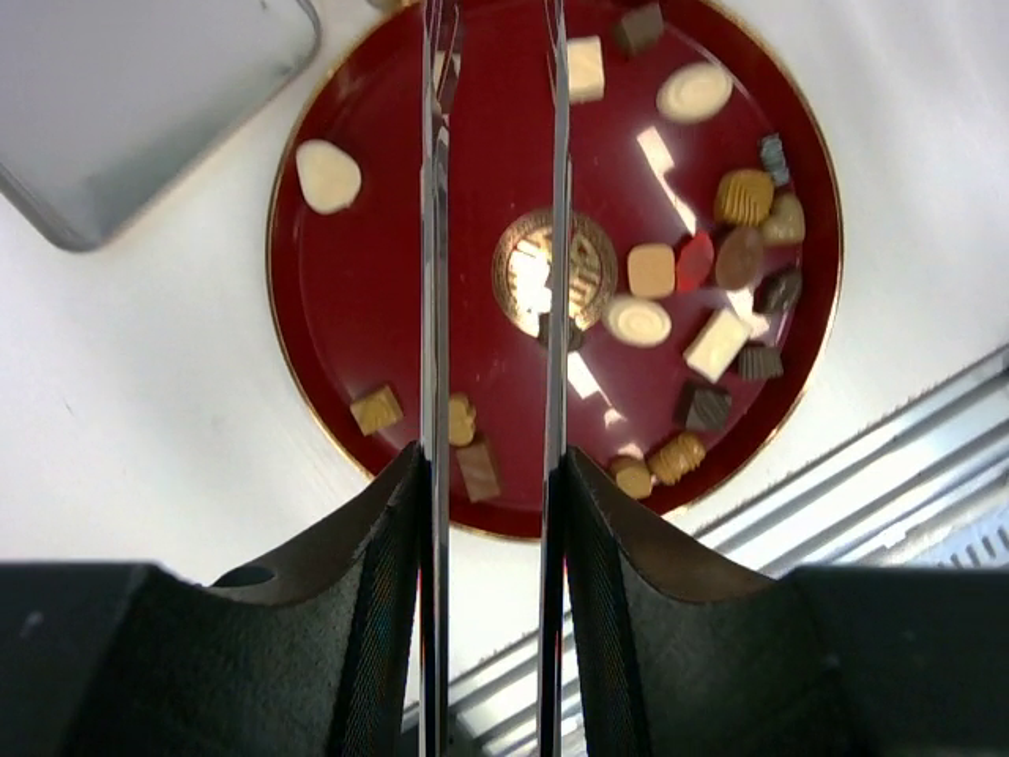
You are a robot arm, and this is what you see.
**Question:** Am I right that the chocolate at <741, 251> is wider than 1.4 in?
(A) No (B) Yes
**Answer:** A

